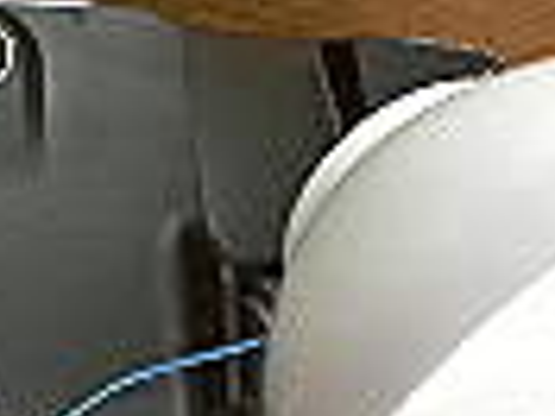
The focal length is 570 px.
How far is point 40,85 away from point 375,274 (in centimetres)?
36.2

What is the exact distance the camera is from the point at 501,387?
13.6cm

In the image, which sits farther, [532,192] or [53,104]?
[53,104]

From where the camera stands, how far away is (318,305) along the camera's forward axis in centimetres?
16.1

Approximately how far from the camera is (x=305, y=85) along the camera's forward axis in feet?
2.012

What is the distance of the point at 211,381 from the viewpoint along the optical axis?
411 millimetres

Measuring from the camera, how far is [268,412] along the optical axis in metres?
0.170

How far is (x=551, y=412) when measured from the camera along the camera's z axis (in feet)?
0.473

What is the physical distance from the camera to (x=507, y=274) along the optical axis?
0.433 ft

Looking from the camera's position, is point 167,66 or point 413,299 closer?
point 413,299

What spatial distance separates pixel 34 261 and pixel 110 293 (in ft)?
0.196

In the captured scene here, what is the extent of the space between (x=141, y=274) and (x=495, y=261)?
33.1cm

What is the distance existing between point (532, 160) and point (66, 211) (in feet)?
1.134

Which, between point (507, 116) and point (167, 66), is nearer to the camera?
point (507, 116)

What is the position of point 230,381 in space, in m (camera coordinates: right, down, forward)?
(-0.034, 0.120, 0.400)

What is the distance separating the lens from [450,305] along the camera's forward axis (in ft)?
0.442

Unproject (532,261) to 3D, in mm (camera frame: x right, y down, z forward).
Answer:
(53, 11, 132)
